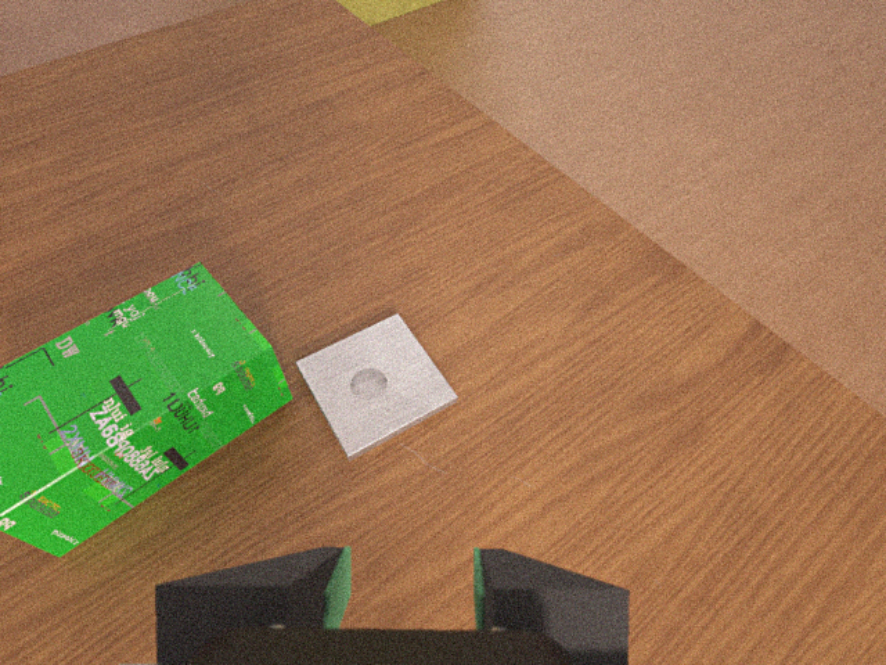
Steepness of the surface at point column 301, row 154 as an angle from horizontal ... 0°
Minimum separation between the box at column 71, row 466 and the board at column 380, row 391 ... 0.5in
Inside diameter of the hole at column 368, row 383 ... 1.1in
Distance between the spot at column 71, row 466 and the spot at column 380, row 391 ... 7.7in
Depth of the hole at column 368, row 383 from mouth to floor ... 0.3in
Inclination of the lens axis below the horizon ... 55°
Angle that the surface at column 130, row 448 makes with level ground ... 90°
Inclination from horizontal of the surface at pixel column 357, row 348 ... 0°
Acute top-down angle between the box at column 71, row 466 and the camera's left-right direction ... 42°
